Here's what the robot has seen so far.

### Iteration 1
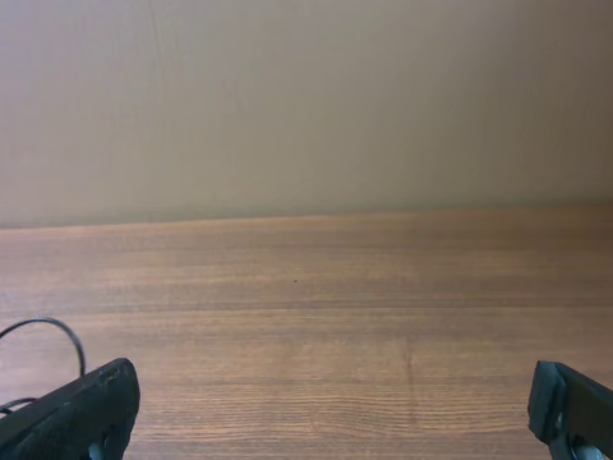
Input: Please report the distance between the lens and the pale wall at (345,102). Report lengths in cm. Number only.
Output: 57.0
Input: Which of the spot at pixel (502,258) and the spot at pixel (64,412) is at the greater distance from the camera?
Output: spot at pixel (502,258)
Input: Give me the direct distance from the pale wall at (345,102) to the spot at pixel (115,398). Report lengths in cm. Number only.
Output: 53.4
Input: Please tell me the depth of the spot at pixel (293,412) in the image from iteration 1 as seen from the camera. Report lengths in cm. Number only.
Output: 31.1
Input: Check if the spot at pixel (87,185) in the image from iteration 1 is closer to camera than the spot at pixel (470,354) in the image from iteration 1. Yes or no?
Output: no

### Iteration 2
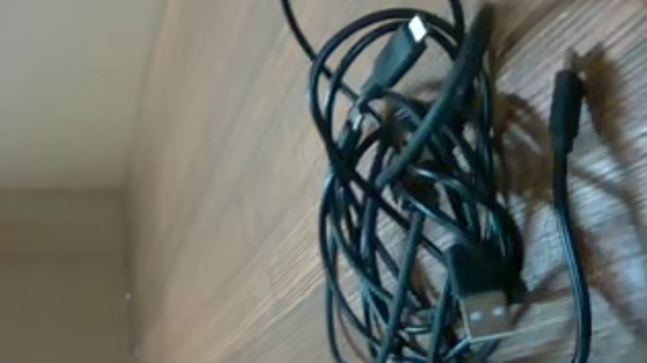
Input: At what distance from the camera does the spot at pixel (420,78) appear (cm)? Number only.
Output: 25.4
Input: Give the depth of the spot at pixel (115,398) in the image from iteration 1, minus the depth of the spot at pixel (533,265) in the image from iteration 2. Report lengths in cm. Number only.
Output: -11.0
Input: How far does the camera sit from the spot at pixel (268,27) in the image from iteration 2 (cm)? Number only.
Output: 41.5
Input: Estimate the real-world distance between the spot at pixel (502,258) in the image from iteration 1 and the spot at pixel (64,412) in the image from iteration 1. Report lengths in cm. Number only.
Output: 48.4
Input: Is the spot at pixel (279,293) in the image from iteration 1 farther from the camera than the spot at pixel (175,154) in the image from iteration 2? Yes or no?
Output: no
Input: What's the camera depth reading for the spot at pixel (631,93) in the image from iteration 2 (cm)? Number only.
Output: 16.5
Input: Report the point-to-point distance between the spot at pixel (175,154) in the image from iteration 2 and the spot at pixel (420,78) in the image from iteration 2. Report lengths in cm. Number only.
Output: 46.8
